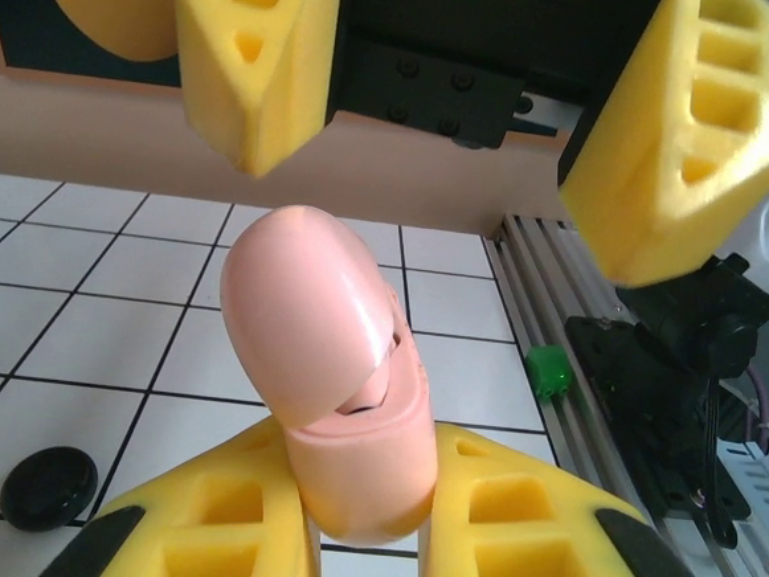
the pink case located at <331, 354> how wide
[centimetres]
2.2 centimetres

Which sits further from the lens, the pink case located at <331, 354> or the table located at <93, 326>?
the table

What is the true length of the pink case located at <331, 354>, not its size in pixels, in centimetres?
4.6 centimetres

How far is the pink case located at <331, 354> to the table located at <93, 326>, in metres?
0.426 metres

